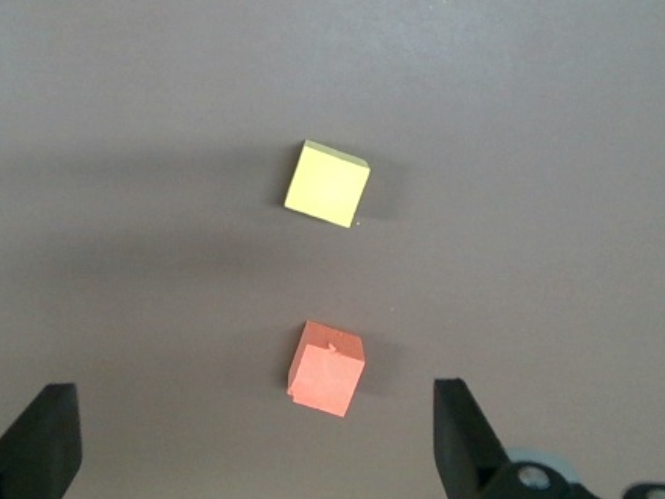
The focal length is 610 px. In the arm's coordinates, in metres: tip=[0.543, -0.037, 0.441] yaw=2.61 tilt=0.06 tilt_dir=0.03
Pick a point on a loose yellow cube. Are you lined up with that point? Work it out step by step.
Loose yellow cube: at (326, 183)
Where the gripper would land: (303, 172)
Gap right in the image ~ 0.021 m
Gap up in the image ~ -0.010 m
Image right, in the arm's axes = (cos(yaw), sin(yaw)) = (cos(2.61), sin(2.61)) = (-0.862, 0.507)
Image up, in the arm's axes = (-sin(yaw), cos(yaw)) = (-0.507, -0.862)
Move = gap right * image right + gap up * image up = 0.021 * (-0.862, 0.507) + (-0.010) * (-0.507, -0.862) = (-0.013, 0.019) m
Target = tip + move = (0.543, -0.037) + (-0.013, 0.019) = (0.530, -0.018) m
Length of the move = sqrt((-0.013)**2 + 0.019**2) = 0.023 m
Lined up (within 0.02 m)? 0.023 >= 0.02, so no
